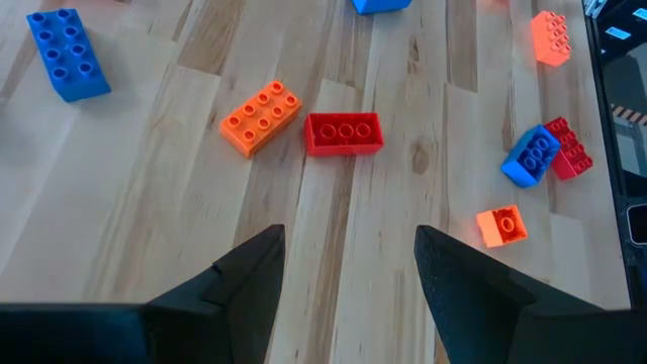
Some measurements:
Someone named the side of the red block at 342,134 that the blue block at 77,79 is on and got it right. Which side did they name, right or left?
left
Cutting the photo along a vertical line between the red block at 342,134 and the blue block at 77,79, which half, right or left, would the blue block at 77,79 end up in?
left
